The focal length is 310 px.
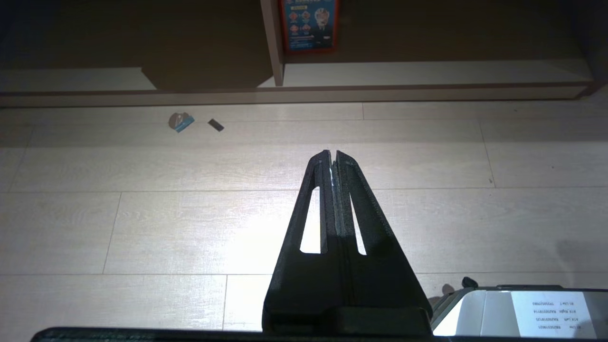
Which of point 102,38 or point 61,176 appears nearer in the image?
point 61,176

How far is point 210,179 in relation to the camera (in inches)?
30.18

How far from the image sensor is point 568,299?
1.397 ft

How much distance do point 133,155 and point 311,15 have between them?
0.564 meters

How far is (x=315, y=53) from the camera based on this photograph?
0.807 m

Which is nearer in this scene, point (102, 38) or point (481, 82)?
point (481, 82)

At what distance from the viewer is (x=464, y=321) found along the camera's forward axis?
42.1 cm

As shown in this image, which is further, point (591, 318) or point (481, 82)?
point (481, 82)

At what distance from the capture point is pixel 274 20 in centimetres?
61.0

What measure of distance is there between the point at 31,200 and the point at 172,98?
0.427 meters

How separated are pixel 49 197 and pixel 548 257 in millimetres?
1188

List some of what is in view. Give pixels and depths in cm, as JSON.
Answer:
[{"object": "pale floor", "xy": [190, 214], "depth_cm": 73.5}]

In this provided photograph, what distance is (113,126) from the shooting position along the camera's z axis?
0.825 meters

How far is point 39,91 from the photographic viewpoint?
0.788m

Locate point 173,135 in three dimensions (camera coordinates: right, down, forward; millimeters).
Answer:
(-348, -100, 813)

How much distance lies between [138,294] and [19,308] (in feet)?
0.844

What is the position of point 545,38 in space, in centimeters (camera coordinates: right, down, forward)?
(63.2, -35.3, 80.7)

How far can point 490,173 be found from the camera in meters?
0.757
